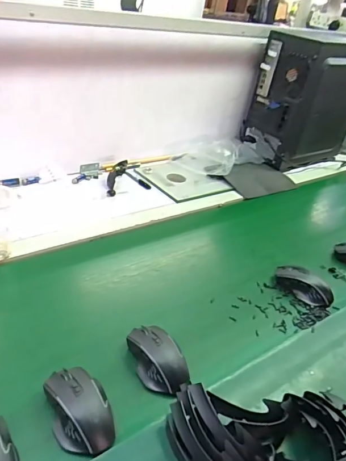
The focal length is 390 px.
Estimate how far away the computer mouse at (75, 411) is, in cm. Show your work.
Opposite edges: (70, 368), (90, 456)
True span ≈ 11.5 cm
Span in the image = √((90 - 70)² + (456 - 368)²) = 90 px
Distance = focal length · true span / span in the image = 390 · 11.5 / 90 = 49.8 cm
